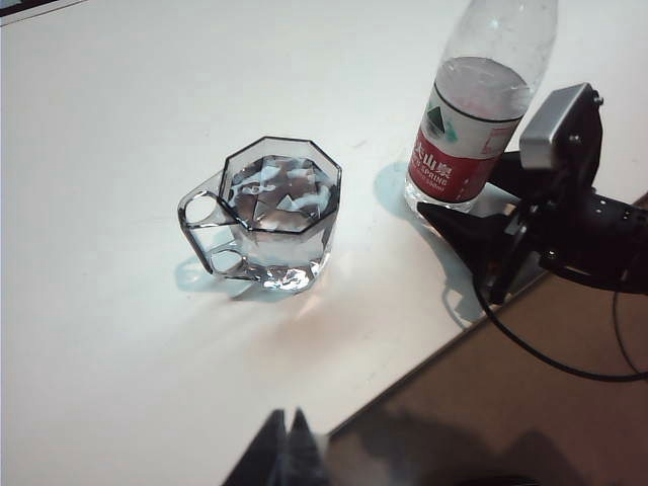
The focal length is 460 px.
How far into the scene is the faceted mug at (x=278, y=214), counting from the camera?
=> Looks like 0.308 metres.
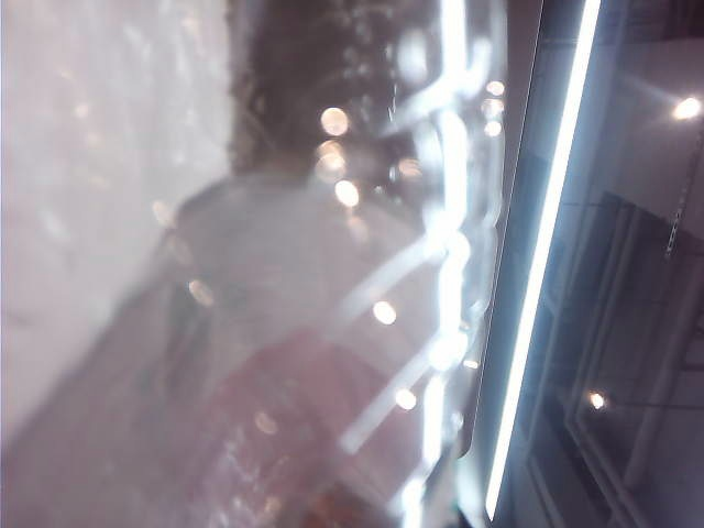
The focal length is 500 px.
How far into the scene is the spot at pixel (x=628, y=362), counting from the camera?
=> Looks like 3.218 metres.
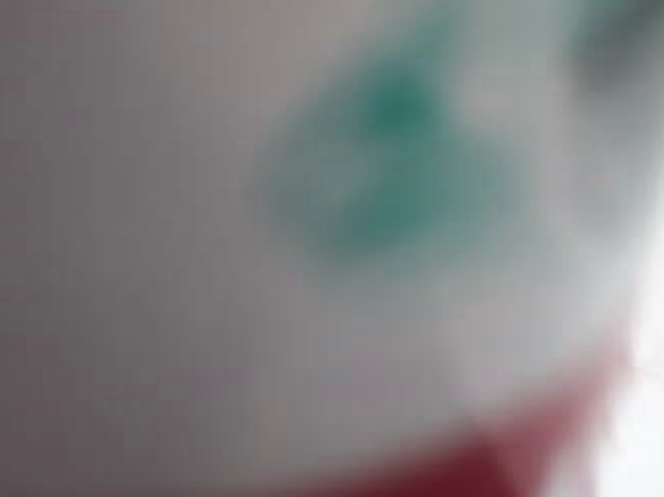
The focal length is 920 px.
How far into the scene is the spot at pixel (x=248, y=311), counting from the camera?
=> Looks like 0.174 metres.
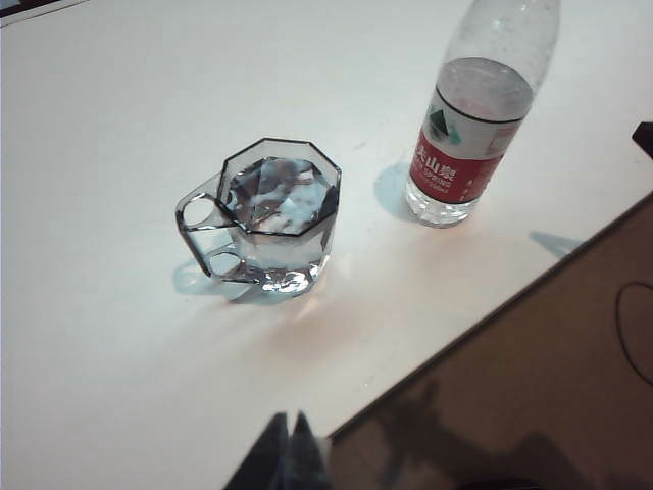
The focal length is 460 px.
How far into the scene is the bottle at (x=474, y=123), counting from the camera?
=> Looks like 0.306 metres.
